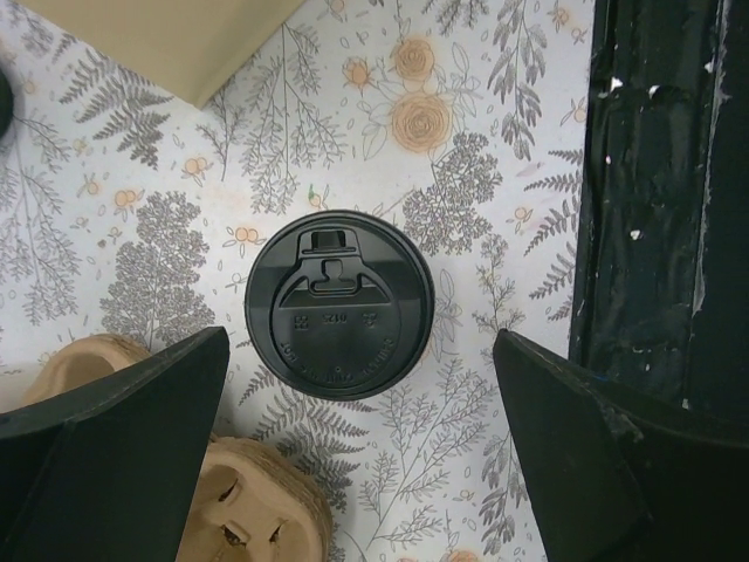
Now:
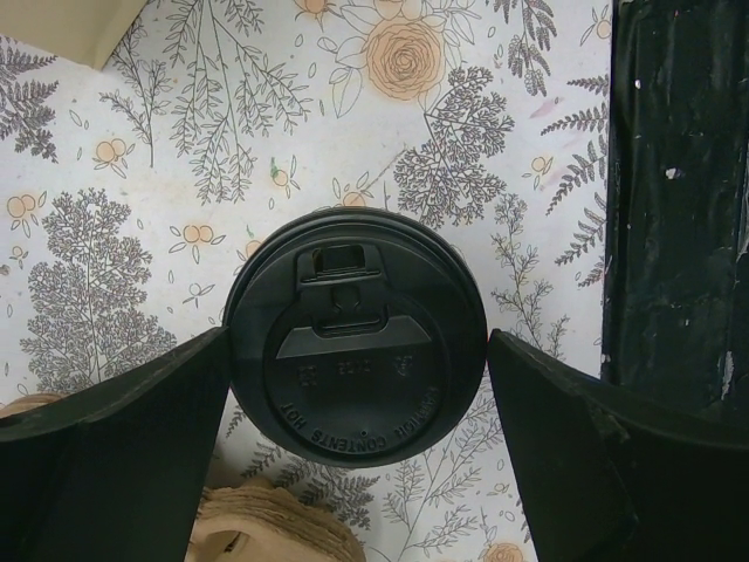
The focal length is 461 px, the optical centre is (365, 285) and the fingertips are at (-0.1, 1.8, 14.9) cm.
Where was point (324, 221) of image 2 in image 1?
[324, 216]
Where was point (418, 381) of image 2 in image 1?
[379, 333]
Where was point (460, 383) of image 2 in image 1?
[410, 340]
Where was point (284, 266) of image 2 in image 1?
[291, 241]
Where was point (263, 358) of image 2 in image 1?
[272, 307]
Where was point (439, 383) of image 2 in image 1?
[394, 336]
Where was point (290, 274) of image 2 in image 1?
[295, 247]
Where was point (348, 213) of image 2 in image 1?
[342, 212]
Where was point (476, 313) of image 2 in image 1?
[422, 285]
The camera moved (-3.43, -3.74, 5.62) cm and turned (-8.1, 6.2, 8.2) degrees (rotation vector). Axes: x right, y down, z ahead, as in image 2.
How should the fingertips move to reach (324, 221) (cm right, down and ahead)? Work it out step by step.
Same point in image 1: (324, 216)
Lens distortion: small
With the camera's turn undone = (324, 216) rotated by (8.1, -6.2, -8.2) degrees = (256, 156)
Parallax in x = 256 - 324 = -68 px
Pixels from centre = 256 - 365 = -109 px
Depth = (focal length × move right - pixels from centre × move ahead) / parallax = (461 × (-3.43) - (-109) × 5.62) / (-68) = (-1581.23 - (-612.58)) / (-68) = -968.65 / (-68) = 14.2 cm
Right of the camera = (x - centre x) × depth / focal length = (324 - 365) × 14.2 / 461 = -1.3 cm
Down from the camera = (y - centre y) × depth / focal length = (221 - 285) × 14.2 / 461 = -2.0 cm
From the fingertips = (right, down, depth) - fingertips = (-1.3, -2.0, 14.2) - (-0.1, 1.8, 14.9) = (-1.2, -3.8, -0.7) cm
Would the fingertips close on that exact spot? no
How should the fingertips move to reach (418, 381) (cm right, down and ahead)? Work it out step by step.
Same point in image 1: (379, 333)
Lens distortion: small
With the camera's turn undone = (379, 333) rotated by (8.1, -6.2, -8.2) degrees = (331, 269)
Parallax in y = 269 - 381 = -112 px
Pixels from centre = 269 - 285 = -16 px
Depth = (focal length × move down - pixels from centre × move ahead) / parallax = (461 × (-3.74) - (-16) × 5.62) / (-112) = (-1724.14 - (-89.92)) / (-112) = -1634.22 / (-112) = 14.6 cm
Right of the camera = (x - centre x) × depth / focal length = (418 - 365) × 14.6 / 461 = 1.7 cm
Down from the camera = (y - centre y) × depth / focal length = (381 - 285) × 14.6 / 461 = 3.0 cm
From the fingertips = (right, down, depth) - fingertips = (1.7, 3.0, 14.6) - (-0.1, 1.8, 14.9) = (1.8, 1.2, -0.3) cm
Would the fingertips close on that exact spot? yes
